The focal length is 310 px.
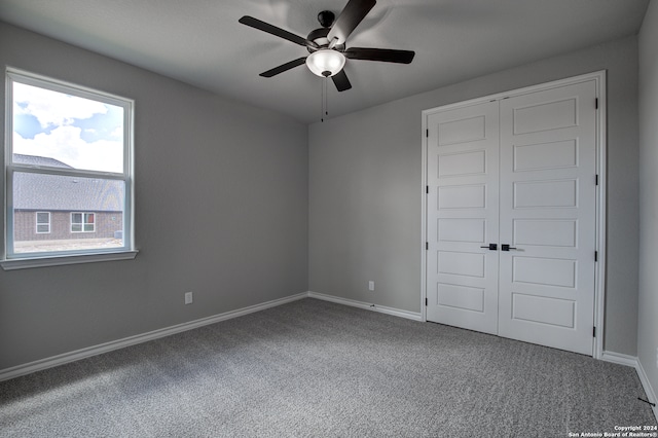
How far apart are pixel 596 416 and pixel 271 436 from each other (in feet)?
6.69

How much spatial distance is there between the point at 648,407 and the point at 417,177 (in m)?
2.76

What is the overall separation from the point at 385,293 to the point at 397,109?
2.46m

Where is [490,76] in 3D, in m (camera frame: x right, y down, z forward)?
(1.75, -1.54, 3.38)

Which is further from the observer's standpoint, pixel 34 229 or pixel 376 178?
pixel 376 178

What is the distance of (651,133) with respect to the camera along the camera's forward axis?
7.41 ft

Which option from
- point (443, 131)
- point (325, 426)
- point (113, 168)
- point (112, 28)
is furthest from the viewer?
point (443, 131)

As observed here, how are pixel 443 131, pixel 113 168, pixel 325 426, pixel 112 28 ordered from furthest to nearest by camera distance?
pixel 443 131, pixel 113 168, pixel 112 28, pixel 325 426

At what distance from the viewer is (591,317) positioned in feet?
9.34

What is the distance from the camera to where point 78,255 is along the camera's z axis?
2.81 metres

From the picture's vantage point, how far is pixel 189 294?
3.63 m

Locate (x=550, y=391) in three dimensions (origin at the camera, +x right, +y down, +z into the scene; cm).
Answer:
(162, 126, 229)

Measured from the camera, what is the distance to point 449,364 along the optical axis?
8.93 ft

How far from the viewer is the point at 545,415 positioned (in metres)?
2.01

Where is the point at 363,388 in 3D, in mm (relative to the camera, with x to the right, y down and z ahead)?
(258, 1266, 2346)

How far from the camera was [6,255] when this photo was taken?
2486 millimetres

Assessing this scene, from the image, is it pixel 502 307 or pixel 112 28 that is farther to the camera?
pixel 502 307

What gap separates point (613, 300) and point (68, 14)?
16.4 feet

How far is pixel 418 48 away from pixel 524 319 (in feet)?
9.35

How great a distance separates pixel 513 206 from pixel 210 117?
11.7ft

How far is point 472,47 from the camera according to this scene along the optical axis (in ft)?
9.31

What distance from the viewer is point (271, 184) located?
456 cm

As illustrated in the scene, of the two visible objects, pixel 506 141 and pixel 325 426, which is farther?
pixel 506 141
